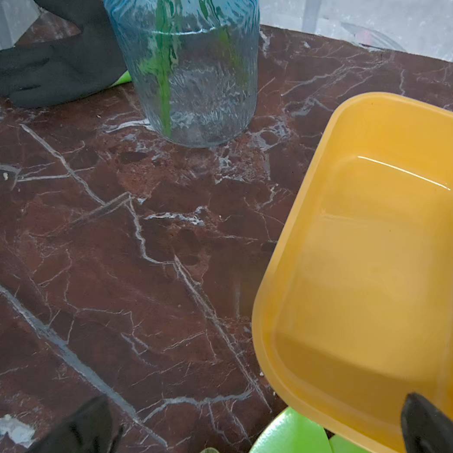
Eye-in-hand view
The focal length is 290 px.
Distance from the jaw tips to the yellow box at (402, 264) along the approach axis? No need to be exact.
16 cm
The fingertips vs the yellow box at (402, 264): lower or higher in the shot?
lower
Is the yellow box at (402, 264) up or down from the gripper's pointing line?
down
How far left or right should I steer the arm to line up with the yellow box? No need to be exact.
13 cm to the right
